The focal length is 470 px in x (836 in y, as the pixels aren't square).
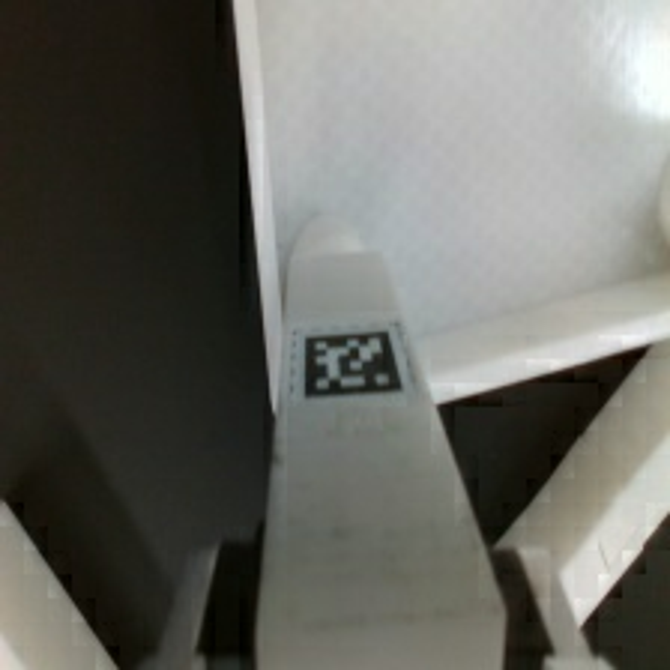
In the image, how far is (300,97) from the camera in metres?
0.179

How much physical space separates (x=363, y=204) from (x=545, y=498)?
0.119 meters

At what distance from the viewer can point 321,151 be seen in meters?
0.184

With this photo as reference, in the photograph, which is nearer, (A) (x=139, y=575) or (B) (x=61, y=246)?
(B) (x=61, y=246)

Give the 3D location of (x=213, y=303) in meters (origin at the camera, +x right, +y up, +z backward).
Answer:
(-0.051, 0.006, -0.190)

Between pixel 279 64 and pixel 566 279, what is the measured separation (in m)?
0.134

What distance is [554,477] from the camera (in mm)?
226

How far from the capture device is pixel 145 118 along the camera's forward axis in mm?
175

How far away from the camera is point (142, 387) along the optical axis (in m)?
0.191

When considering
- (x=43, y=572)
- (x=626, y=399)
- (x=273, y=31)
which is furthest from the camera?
(x=626, y=399)

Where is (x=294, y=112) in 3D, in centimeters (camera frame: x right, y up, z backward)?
(-1.7, 4.7, -18.0)

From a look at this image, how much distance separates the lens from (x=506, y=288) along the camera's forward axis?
20.5 cm

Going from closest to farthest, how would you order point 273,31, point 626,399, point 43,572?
point 273,31 < point 43,572 < point 626,399

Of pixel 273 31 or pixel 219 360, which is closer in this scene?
pixel 273 31

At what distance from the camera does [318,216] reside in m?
0.188

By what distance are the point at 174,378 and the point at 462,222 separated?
0.124m

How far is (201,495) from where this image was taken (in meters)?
0.203

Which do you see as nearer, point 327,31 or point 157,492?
point 327,31

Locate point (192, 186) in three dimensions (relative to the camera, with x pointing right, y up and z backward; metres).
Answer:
(-0.056, 0.031, -0.181)

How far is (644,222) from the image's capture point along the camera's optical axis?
209 millimetres

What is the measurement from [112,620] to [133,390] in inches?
2.44

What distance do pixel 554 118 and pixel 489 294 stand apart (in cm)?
4.8

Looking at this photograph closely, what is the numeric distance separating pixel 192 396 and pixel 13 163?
0.079 m
